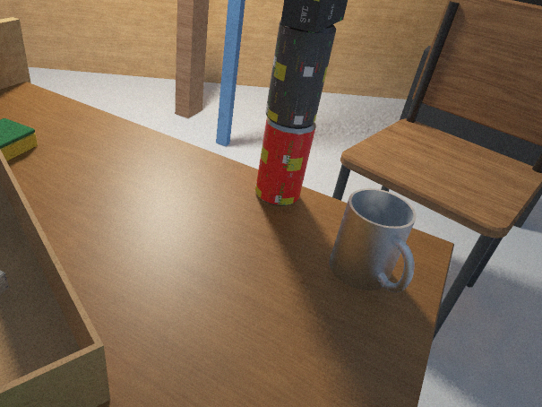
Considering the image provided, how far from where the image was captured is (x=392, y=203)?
20.36 inches

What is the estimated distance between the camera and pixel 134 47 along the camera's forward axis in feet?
8.421

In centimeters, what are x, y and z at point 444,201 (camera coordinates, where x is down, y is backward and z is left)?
(-0.6, -108.2, -41.2)

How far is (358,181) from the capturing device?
200.9 centimetres

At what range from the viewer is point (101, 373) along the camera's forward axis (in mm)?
328

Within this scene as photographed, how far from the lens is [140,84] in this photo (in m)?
2.571

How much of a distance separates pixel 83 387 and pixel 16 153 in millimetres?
438

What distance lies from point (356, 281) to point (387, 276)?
0.036m

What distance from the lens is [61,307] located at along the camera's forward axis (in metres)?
0.407

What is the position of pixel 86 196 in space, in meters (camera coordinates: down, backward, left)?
(-0.009, -0.570, 0.254)

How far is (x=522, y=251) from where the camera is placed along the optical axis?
176.2 centimetres

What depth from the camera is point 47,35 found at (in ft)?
8.099

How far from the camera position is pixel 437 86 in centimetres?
136.9

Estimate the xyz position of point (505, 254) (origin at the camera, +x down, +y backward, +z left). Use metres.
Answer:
(0.191, -1.731, -0.878)
